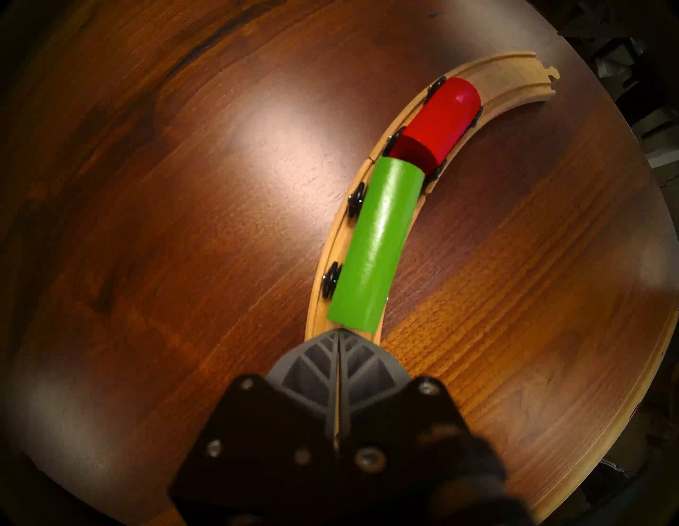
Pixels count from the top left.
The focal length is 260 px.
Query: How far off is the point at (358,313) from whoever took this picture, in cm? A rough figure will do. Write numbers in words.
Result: Eleven centimetres
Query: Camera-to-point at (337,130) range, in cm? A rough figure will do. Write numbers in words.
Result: Fifteen centimetres
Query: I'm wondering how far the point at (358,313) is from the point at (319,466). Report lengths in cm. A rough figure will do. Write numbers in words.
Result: Six centimetres
